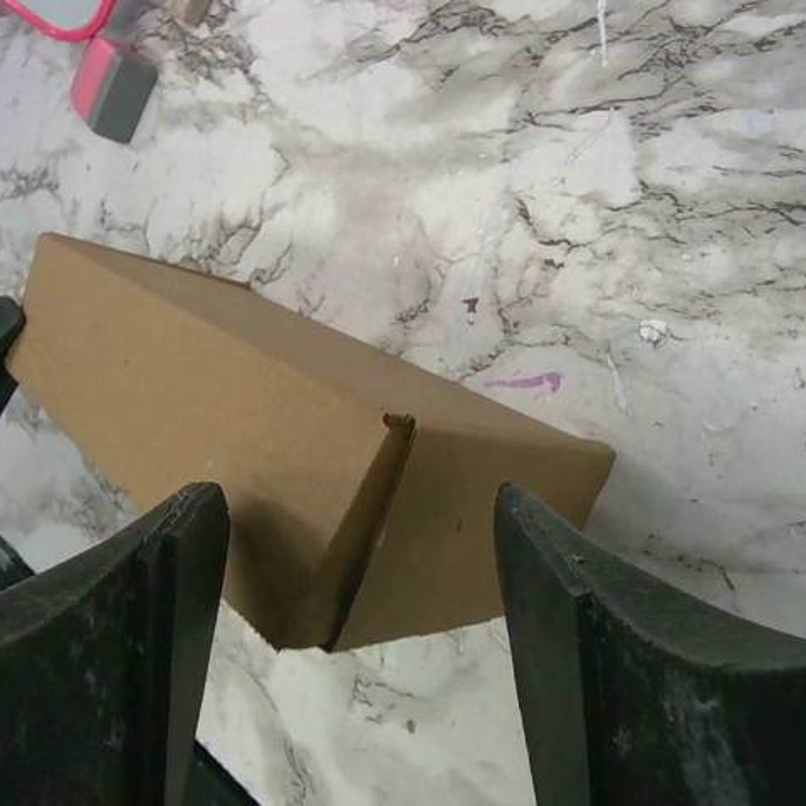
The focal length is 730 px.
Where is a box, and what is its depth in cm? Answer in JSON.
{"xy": [198, 387], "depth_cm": 17.3}
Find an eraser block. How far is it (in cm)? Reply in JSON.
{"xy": [115, 79], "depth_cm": 37.2}
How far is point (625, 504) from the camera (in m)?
0.201
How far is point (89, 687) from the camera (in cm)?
8.1
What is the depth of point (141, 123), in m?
0.390
